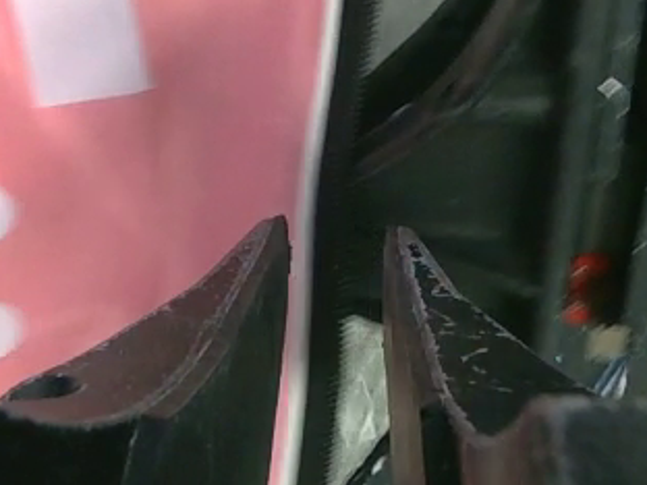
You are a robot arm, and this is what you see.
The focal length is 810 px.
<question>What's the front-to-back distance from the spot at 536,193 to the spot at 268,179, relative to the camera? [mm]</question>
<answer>about 30 mm</answer>
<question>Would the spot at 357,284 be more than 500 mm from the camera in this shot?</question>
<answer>no</answer>
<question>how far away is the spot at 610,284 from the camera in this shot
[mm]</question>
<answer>about 163 mm</answer>
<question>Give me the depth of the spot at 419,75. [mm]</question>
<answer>about 186 mm</answer>
